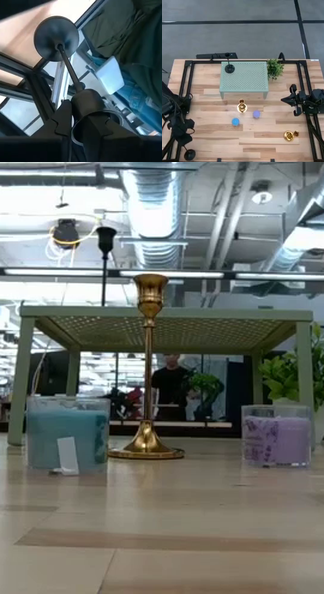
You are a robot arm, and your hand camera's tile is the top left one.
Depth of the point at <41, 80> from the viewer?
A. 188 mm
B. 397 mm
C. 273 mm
C
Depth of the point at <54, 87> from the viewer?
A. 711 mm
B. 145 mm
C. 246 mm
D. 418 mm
C
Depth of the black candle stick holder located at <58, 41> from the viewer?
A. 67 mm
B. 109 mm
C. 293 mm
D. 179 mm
D
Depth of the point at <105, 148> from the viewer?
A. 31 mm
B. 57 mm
B
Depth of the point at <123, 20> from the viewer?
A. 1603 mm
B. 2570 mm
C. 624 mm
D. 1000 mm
C
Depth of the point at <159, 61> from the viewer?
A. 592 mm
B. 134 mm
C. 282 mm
A
